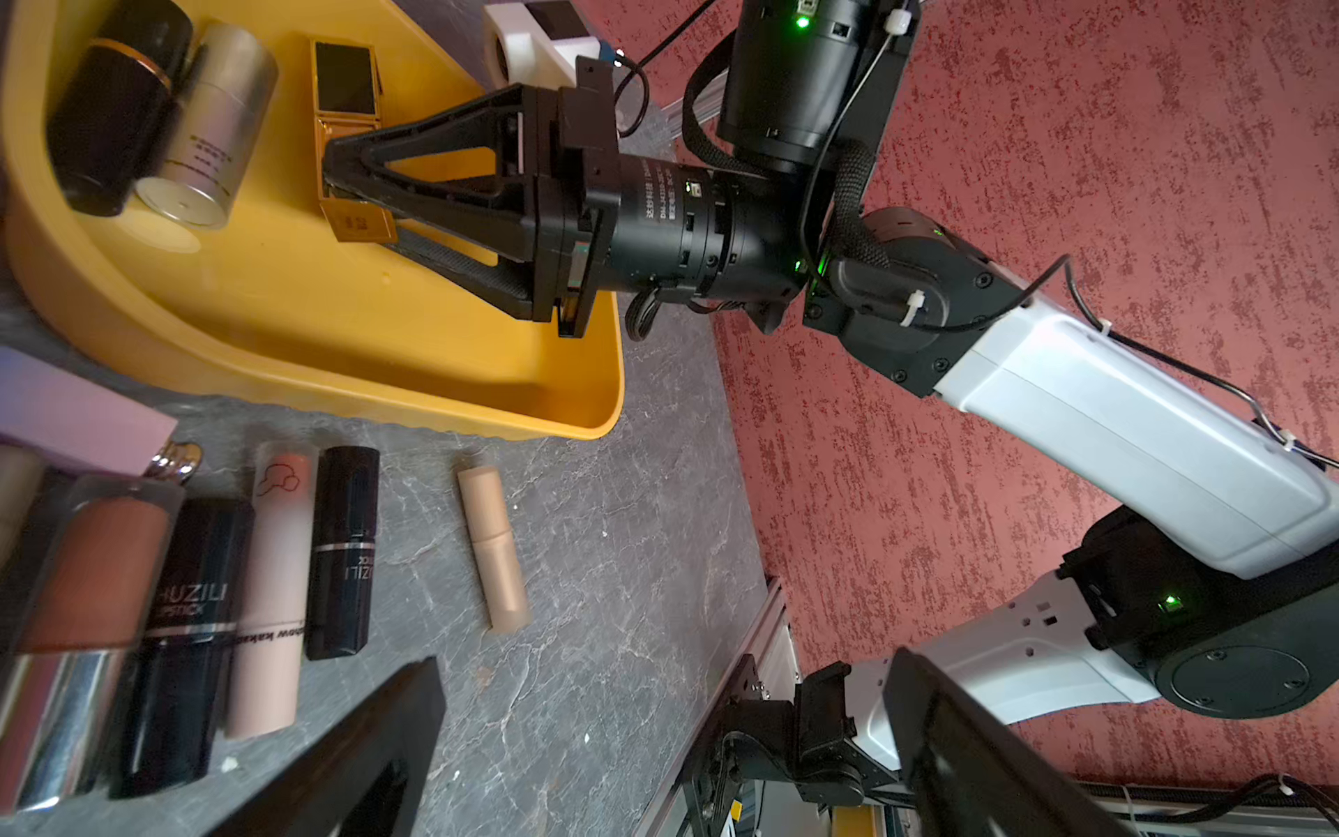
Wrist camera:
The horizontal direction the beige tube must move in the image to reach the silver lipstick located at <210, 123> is left.
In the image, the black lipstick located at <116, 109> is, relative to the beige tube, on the left.
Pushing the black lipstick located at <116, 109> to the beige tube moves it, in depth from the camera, farther
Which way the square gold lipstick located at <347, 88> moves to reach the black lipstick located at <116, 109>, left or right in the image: left.
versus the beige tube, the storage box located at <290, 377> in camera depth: closer
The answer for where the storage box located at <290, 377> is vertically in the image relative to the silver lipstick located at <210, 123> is down.
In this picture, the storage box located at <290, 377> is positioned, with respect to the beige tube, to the left.
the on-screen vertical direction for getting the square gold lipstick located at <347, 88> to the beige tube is down
